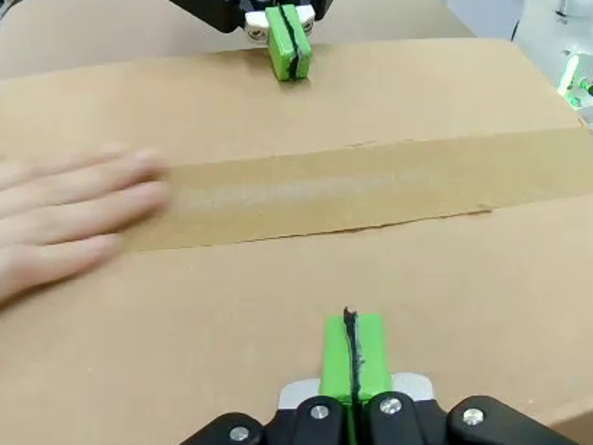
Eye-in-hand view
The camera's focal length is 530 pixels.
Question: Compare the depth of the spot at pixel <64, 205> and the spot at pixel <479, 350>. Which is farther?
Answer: The spot at pixel <64, 205>.

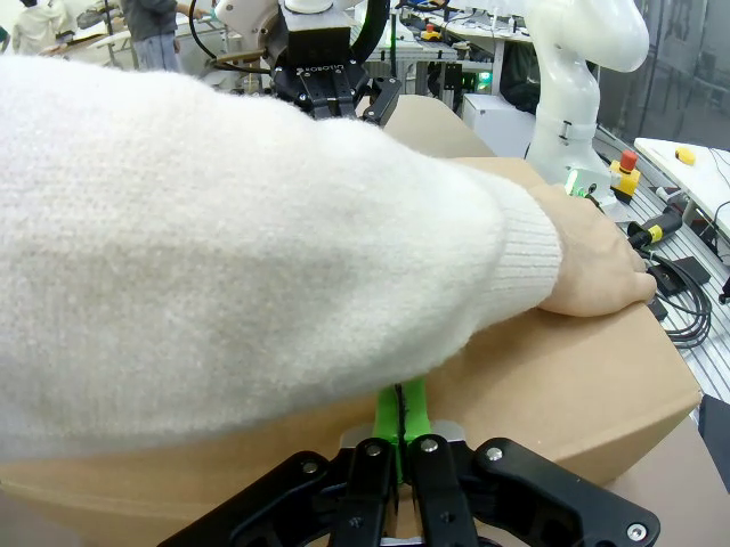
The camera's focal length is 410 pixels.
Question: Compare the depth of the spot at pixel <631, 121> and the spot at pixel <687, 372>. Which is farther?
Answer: The spot at pixel <631, 121>.

